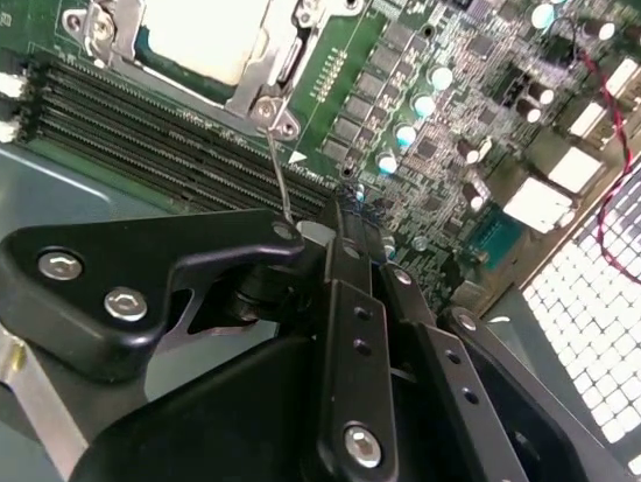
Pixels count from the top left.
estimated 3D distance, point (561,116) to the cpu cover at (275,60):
12.0 cm.
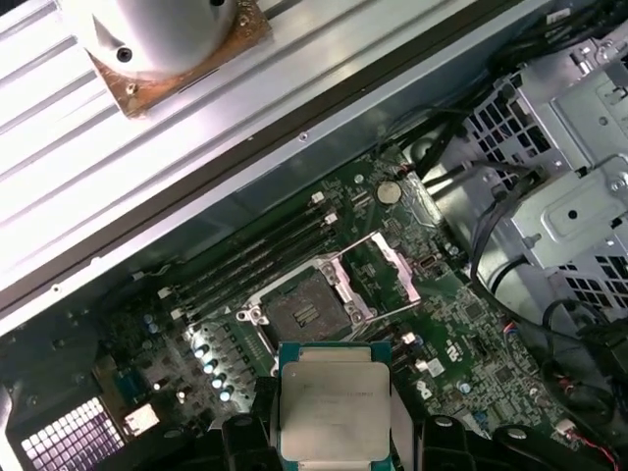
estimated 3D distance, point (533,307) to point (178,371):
31.2 cm.
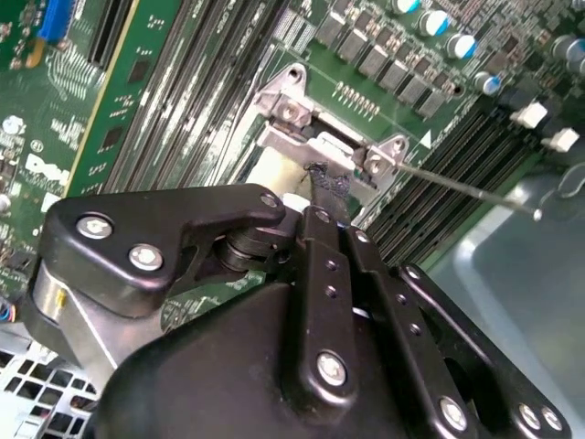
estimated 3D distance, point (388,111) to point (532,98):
5.4 cm.
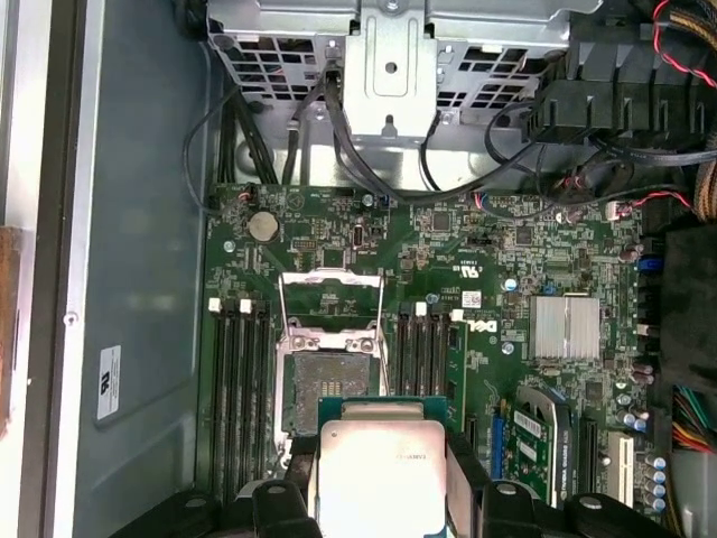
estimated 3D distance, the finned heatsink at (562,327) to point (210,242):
24.7 cm.
